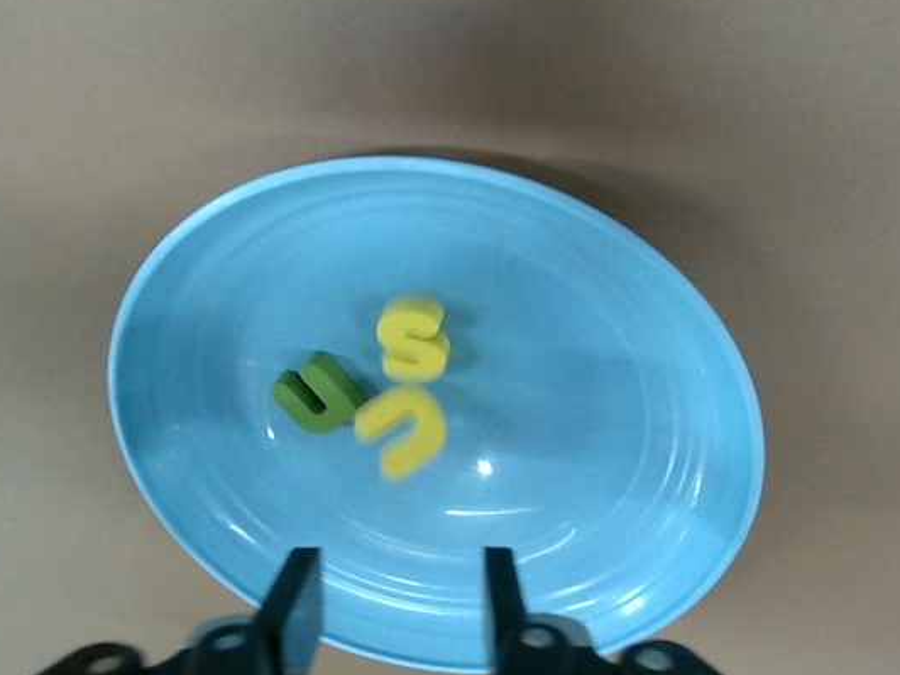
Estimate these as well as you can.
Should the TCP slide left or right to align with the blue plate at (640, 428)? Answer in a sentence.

Compared with the jaws, the blue plate at (640, 428) is off to the right.

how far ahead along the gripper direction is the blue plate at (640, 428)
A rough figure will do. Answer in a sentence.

Ignoring sideways offset, the blue plate at (640, 428) is ahead of the fingertips along the tool axis by 0.04 meters.

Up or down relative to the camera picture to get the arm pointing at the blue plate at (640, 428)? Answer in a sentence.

The gripper, to aim squarely at the blue plate at (640, 428), must move in the image up.

